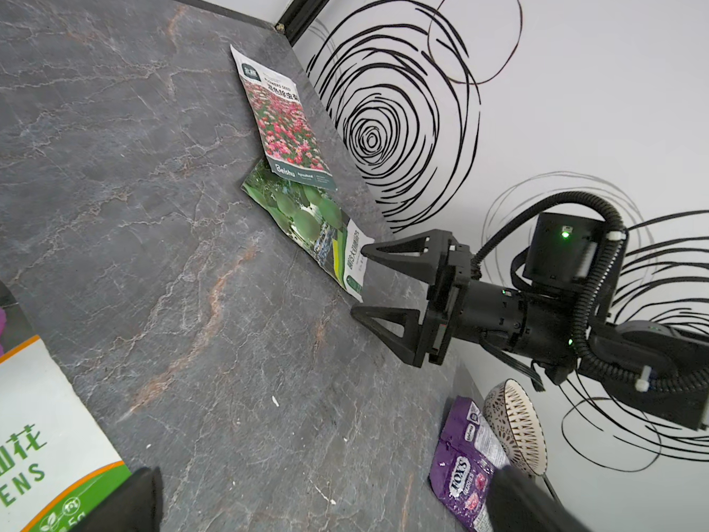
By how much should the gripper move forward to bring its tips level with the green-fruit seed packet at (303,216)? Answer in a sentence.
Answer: I'd say 32.2 centimeters.
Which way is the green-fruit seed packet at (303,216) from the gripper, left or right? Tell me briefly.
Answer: Left!
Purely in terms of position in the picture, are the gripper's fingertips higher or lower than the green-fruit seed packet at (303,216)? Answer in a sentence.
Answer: In the picture, the gripper's fingertips appear lower than the green-fruit seed packet at (303,216).
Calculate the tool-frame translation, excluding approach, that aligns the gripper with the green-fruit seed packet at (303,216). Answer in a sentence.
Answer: It's 2.1 centimeters left and 3.8 centimeters down in the gripper's frame.
